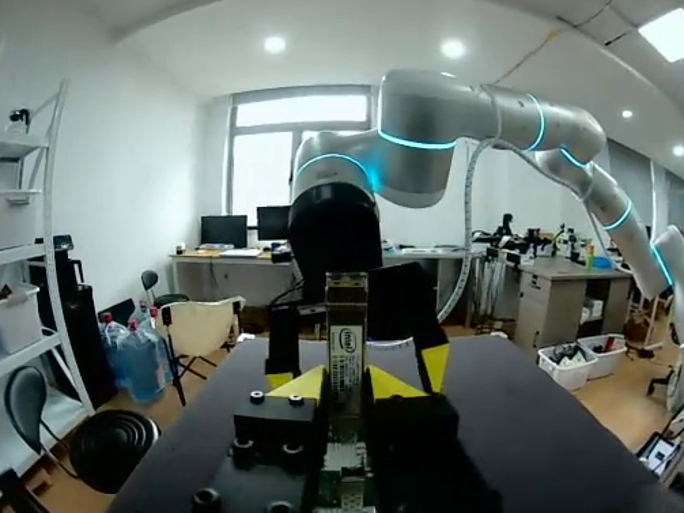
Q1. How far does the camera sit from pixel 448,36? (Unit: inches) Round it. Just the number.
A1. 66

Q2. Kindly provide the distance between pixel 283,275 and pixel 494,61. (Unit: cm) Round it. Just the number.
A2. 308

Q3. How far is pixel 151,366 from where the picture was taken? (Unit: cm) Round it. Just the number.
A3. 136

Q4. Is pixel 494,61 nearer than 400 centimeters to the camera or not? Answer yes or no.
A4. Yes

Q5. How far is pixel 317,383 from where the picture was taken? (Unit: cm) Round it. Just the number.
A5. 10

